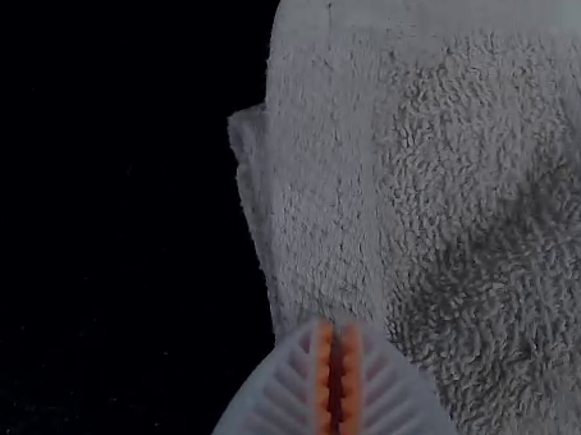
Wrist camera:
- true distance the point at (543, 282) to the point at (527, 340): 13 millimetres
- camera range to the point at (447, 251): 147 millimetres
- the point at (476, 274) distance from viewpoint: 146 millimetres
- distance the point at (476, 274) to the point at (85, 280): 84 millimetres
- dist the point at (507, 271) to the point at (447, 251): 14 millimetres
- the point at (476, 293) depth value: 145 millimetres
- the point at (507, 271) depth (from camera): 146 millimetres
